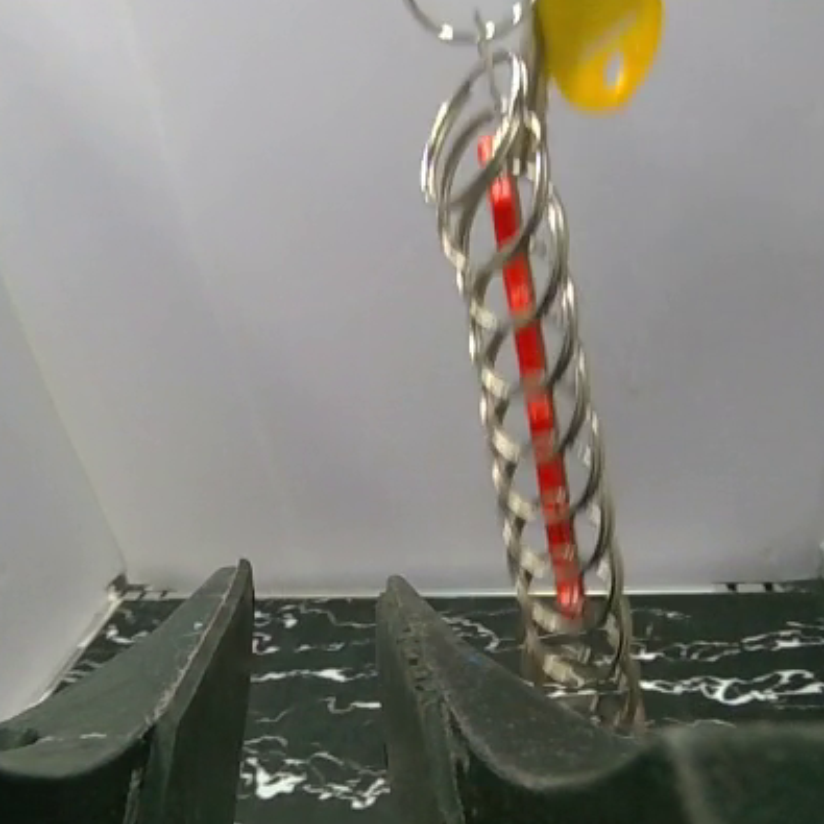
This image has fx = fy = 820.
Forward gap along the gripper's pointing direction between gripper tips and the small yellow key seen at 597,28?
Roughly 2.2 inches.
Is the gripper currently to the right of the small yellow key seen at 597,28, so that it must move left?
No.
